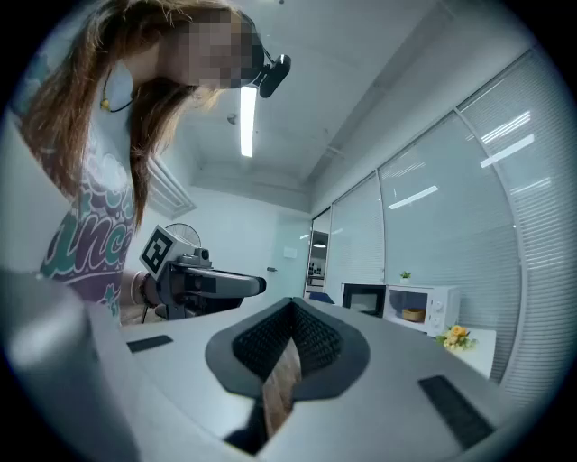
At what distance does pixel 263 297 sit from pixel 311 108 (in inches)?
136.66

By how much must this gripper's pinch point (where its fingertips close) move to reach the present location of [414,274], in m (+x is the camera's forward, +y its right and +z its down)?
(0.708, 0.956, 0.287)

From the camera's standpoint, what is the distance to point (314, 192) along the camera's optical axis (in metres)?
3.36

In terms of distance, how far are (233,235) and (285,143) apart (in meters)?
2.15

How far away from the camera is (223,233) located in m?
2.70

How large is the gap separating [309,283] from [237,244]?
1.77 meters

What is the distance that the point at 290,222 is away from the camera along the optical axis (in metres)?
3.11

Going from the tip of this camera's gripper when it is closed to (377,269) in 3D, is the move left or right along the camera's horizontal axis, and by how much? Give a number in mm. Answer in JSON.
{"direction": "right", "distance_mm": 854}

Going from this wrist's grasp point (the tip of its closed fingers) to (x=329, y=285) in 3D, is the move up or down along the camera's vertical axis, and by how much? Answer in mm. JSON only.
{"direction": "down", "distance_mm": 771}

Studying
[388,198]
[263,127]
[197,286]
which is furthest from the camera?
[263,127]

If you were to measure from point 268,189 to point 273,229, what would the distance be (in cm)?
101.8

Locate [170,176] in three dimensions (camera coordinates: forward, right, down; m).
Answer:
(1.578, -1.819, -0.821)

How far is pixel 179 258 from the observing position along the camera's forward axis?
0.16 m

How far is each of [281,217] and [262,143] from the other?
1.65 meters

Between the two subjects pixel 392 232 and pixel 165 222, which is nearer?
pixel 392 232

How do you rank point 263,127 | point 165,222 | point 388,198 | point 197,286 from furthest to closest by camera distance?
point 165,222, point 263,127, point 388,198, point 197,286

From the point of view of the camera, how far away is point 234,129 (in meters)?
2.10

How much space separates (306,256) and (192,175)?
10.941ft

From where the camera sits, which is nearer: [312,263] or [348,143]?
[348,143]

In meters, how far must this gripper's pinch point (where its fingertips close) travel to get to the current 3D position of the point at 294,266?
2.87

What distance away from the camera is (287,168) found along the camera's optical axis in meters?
3.13

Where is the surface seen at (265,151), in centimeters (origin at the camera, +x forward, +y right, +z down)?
(266.1, -55.7, -171.4)

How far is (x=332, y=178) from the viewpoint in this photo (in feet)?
8.35

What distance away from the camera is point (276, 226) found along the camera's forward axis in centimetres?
300.2

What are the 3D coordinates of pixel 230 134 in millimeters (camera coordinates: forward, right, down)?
(2214, -1195, -1877)

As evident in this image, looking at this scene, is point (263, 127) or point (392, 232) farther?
point (263, 127)

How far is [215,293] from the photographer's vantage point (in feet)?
0.44
